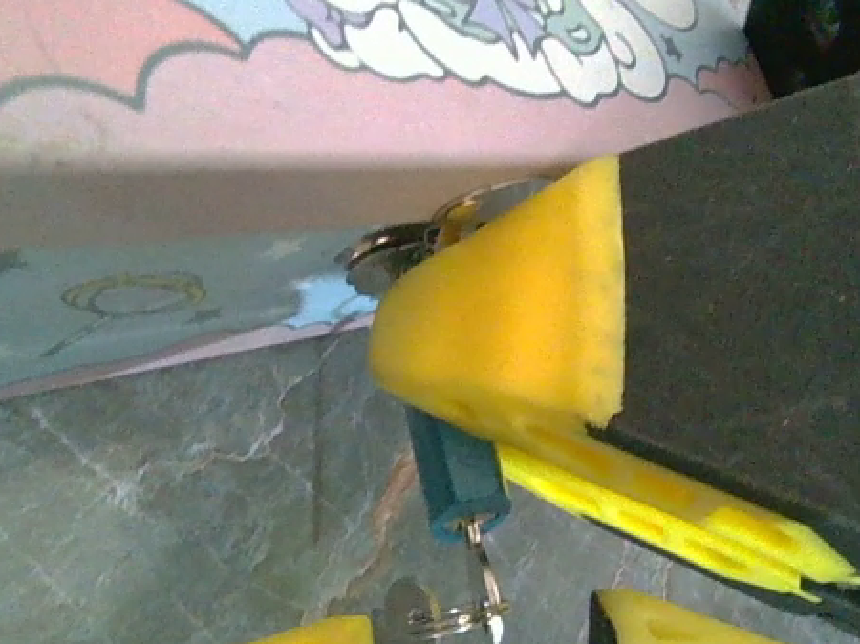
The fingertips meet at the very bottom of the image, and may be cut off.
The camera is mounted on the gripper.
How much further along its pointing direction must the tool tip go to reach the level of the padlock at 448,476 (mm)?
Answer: About 12 millimeters along the axis.
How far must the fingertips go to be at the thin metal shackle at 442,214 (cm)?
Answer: Around 5.3 centimeters to the thin metal shackle at 442,214.
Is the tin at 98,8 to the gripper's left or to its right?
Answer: Left, no doubt.
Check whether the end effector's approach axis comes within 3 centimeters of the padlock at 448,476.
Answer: Yes
